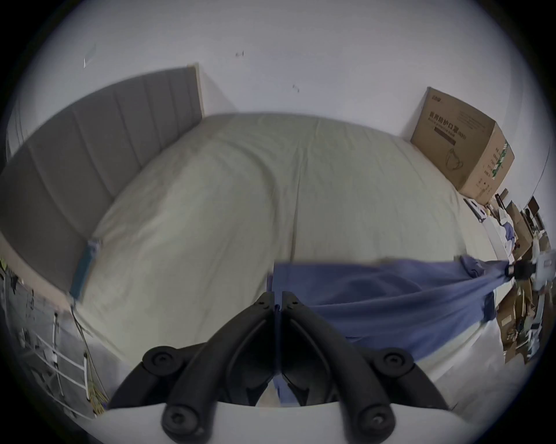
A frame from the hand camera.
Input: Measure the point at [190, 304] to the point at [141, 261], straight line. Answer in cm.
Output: Approximately 13.8 cm
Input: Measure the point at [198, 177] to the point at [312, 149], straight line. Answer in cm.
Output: Approximately 37.4 cm
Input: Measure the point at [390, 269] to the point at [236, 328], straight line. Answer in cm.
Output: Approximately 28.9 cm
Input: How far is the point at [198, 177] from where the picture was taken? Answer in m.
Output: Approximately 0.390 m
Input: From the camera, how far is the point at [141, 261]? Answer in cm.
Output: Approximately 23.1 cm
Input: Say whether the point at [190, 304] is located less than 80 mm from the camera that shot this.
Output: No
